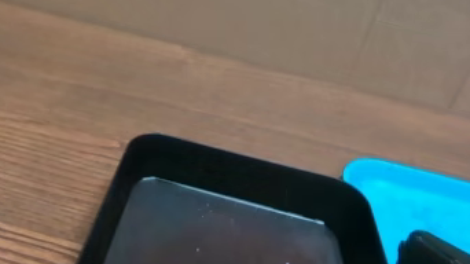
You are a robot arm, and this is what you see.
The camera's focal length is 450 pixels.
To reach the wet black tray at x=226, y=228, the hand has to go right.
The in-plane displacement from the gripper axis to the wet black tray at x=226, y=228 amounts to 3.3 cm right and 16.9 cm down.
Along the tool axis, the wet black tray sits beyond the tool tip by 18.8 cm.
